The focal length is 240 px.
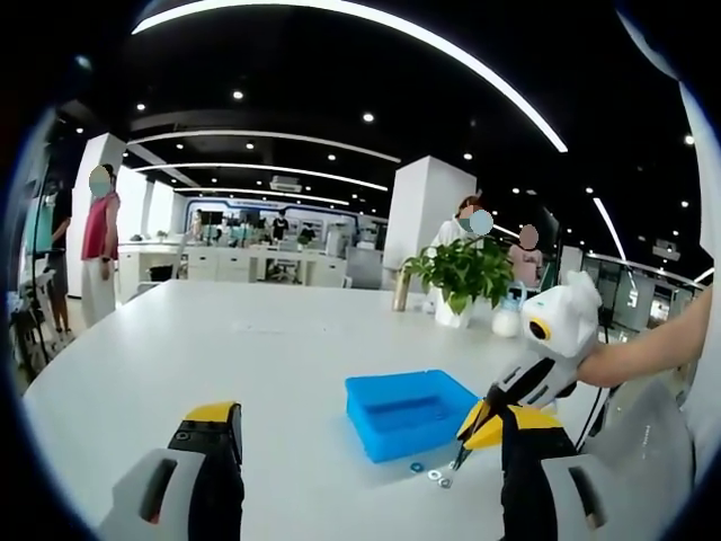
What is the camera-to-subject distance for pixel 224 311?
609 millimetres

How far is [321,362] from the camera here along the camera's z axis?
448 millimetres

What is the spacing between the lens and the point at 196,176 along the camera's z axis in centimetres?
390.1

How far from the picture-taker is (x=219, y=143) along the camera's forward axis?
276.8cm

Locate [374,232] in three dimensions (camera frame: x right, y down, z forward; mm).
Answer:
(-7, -1272, 4936)

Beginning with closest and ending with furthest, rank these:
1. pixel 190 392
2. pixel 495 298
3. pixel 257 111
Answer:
pixel 190 392
pixel 495 298
pixel 257 111

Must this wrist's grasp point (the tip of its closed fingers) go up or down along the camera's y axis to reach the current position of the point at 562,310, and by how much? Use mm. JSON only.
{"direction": "up", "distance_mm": 43}

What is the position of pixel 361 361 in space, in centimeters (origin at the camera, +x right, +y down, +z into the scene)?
(-2.9, 14.3, 48.3)

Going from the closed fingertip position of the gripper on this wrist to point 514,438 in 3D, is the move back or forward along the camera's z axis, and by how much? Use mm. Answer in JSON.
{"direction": "back", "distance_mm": 47}

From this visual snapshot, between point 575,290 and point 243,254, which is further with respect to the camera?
point 243,254

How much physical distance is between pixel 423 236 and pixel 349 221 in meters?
2.29

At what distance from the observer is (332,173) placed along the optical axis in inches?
169.87

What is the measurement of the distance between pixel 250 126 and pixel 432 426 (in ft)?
12.32

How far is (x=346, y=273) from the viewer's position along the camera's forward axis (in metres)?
2.72

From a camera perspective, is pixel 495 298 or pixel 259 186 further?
pixel 259 186

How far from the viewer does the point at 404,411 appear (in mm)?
327

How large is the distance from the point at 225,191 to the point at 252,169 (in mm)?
926

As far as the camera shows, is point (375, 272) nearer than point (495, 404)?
No

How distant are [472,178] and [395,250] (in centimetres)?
165.2

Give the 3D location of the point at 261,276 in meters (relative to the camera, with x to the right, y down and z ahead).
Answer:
(-2.198, -0.313, 4.255)

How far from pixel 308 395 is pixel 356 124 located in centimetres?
320.3

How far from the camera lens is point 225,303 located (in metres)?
0.68

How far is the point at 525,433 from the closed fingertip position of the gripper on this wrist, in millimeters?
74

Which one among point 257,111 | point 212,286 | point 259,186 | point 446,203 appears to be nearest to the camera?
point 212,286

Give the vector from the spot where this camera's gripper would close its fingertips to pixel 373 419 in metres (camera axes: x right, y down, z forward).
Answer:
(-0.006, 0.120, 0.185)

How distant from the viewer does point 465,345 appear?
64.9 centimetres

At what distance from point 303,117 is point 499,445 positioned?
3.41m
